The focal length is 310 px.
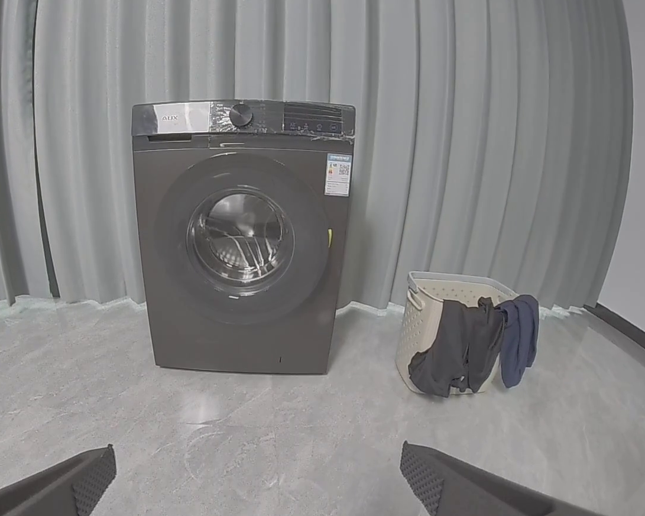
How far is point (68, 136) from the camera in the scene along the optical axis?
1073 millimetres

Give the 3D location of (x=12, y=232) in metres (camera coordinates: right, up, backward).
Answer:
(-1.501, 0.180, -1.042)

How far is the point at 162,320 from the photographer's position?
85.3 centimetres

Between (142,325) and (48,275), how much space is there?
0.65 metres

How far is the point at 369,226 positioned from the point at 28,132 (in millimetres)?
1700

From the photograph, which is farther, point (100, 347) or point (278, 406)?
point (100, 347)

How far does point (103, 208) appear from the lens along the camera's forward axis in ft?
3.96

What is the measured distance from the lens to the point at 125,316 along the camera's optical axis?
3.985 ft

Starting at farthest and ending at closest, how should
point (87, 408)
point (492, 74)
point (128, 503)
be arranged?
point (492, 74) → point (87, 408) → point (128, 503)

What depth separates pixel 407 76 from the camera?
51.17 inches

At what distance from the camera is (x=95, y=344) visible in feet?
3.19

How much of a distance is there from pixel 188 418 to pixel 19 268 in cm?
129.4

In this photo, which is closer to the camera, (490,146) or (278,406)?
(278,406)

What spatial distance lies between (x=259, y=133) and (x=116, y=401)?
88.3cm

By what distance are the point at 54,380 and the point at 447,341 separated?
1265 mm

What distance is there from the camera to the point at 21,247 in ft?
3.56

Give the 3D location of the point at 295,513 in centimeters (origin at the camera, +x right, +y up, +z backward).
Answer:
(-3.1, -54.7, -53.0)

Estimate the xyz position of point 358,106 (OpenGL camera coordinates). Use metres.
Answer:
(0.173, 0.651, -1.298)

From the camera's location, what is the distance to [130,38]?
1.02 m

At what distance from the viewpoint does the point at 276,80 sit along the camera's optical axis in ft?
4.01

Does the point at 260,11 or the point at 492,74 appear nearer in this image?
the point at 260,11

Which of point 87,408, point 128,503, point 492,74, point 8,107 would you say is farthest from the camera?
point 492,74

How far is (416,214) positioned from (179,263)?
1.16m
